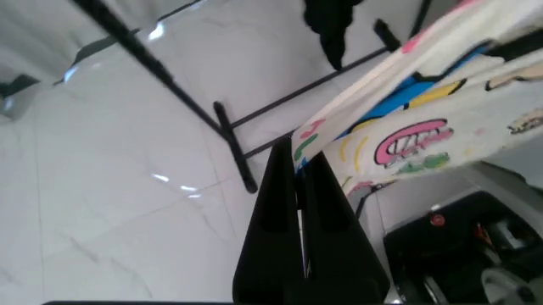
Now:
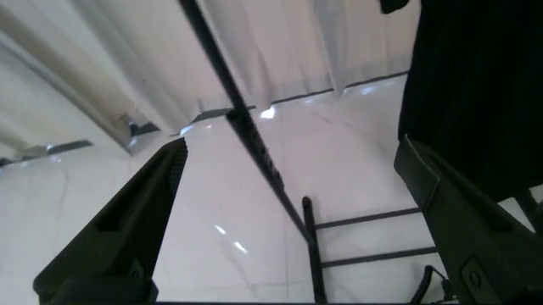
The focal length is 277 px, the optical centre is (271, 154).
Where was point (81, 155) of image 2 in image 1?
out of view
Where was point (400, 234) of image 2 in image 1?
[306, 109]
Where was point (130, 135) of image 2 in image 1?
[2, 98]
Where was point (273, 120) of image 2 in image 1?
[165, 38]
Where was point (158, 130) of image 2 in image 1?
[36, 81]
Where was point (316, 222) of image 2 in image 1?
[231, 121]
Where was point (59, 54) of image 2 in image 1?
out of view
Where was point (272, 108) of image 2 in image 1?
[160, 25]
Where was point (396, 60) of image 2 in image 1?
out of view
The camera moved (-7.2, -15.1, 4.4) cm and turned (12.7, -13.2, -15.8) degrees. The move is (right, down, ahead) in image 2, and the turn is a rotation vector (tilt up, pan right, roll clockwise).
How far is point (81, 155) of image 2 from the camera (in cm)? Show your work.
Match in image 1: out of view, so can't triangulate
Estimated depth ≈ 174.6 cm
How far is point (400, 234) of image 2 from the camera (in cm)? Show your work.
Match in image 1: (306, 109)
Lens distortion: small
Corrected for the turn = (306, 109) rotated by (-12.7, 13.2, 15.8) degrees = (376, 190)
Shift in y = 190 − 234 = -44 px
Pixels from centre = 190 − 154 = 36 px
Depth = (focal length × move down − pixels from centre × move ahead) / shift = (277 × (-15.1) − 36 × 4.4) / (-44) = (-4182.7 − 158.4) / (-44) = -4341.1 / (-44) = 98.7 cm
